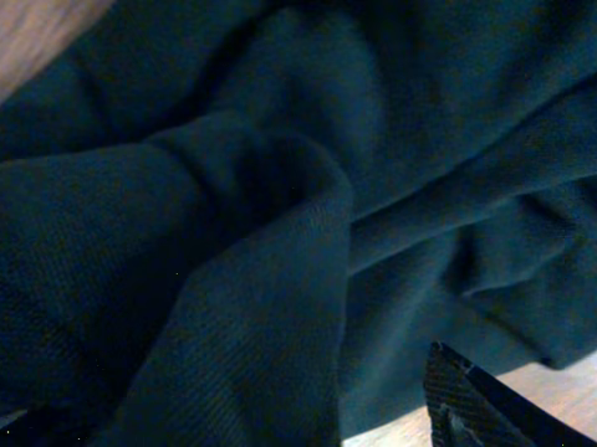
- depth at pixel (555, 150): 11.1 cm
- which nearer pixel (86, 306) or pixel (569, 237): pixel (86, 306)
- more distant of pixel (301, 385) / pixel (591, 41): pixel (591, 41)
